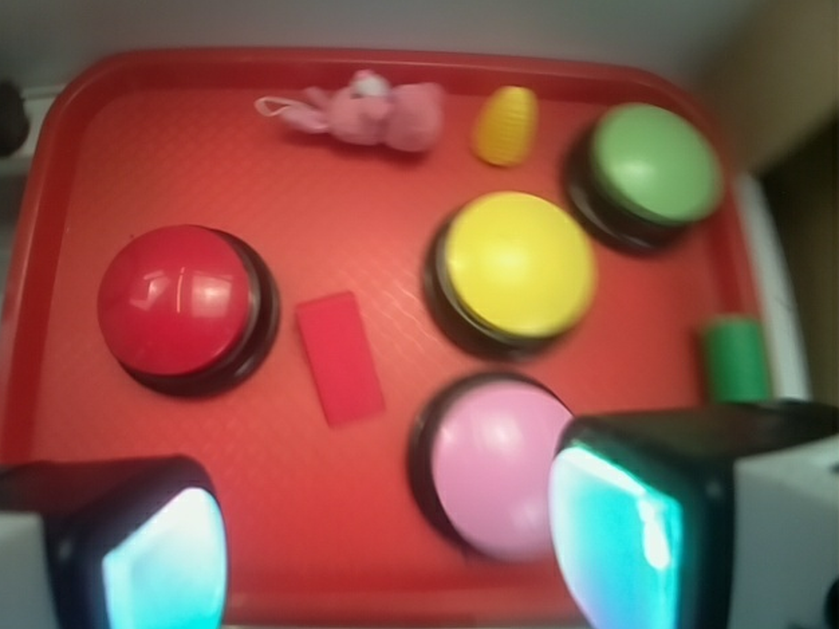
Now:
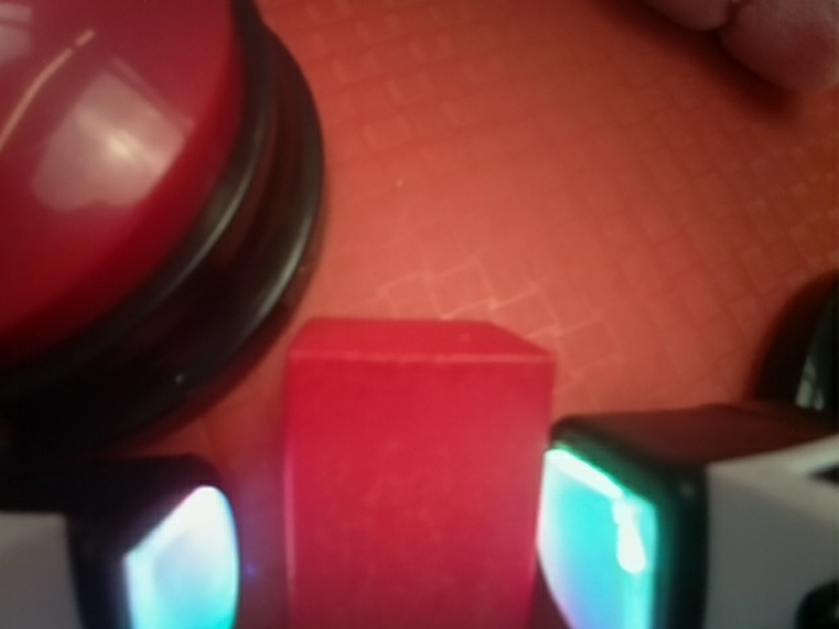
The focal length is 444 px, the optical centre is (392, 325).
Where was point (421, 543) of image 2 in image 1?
[334, 362]
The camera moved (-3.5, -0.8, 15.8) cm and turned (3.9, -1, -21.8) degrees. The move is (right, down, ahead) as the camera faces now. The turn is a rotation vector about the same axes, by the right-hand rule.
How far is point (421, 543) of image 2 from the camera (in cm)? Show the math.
Same point in image 1: (334, 362)
Lens distortion: small
Corrected for the turn = (334, 362) rotated by (-3.9, 1, 21.8) degrees = (326, 369)
Parallax in y = 369 - 543 = -174 px
Pixels from centre = 369 - 325 = 44 px
Depth = (focal length * move down - pixels from centre * move ahead) / parallax = (444 * (-0.8) - 44 * 15.8) / (-174) = (-355.2 - 695.2) / (-174) = -1050.4 / (-174) = 6.0 cm
